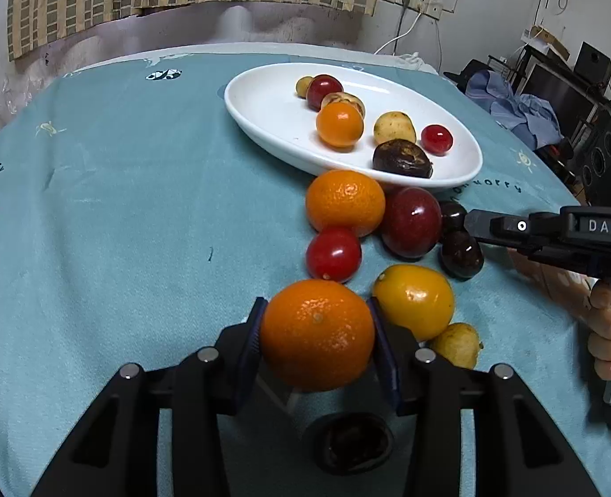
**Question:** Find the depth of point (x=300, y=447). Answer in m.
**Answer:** 0.092 m

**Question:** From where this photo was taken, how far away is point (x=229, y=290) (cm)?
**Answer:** 13.2 cm

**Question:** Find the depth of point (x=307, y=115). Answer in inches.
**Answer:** 9.7 in

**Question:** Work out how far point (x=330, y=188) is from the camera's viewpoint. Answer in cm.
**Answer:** 13.6 cm

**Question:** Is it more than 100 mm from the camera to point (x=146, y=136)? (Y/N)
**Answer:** Y

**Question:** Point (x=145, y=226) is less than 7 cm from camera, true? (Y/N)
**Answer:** N

